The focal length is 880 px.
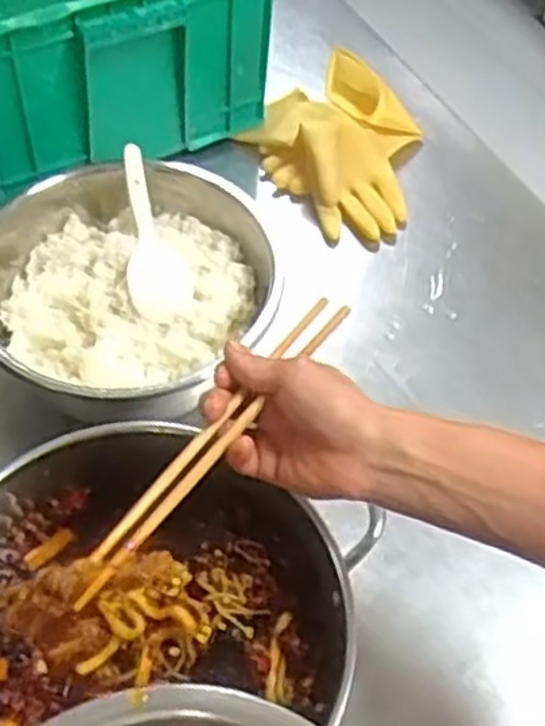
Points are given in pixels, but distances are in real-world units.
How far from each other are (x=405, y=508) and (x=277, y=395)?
4.10 inches

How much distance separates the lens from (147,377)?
0.762m

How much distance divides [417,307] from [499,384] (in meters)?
0.116

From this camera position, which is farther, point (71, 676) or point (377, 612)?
point (377, 612)

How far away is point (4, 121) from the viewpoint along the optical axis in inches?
33.89

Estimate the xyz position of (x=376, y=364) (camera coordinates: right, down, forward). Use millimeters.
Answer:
(100, 0, 853)

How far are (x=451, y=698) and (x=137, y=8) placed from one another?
0.664m

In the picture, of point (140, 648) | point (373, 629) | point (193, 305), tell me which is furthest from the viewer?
point (193, 305)

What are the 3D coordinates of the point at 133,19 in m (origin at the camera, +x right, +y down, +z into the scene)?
(-0.135, -0.335, 0.831)

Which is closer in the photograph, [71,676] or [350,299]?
[71,676]

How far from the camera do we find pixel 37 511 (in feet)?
2.289

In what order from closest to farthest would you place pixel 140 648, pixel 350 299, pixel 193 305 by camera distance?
1. pixel 140 648
2. pixel 193 305
3. pixel 350 299

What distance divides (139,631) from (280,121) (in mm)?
624

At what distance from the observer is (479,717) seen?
0.662 meters

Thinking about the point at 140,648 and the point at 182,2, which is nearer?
the point at 140,648

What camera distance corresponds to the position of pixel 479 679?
26.72 inches

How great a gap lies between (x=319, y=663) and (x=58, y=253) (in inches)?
17.38

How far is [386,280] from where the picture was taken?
915 mm

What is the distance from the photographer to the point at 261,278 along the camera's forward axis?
82.2 cm

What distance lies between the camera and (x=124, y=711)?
1.545 ft

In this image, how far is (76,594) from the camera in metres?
0.477

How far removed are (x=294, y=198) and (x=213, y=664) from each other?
54.3 cm

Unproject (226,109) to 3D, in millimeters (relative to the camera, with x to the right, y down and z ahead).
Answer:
(-54, -297, 1008)
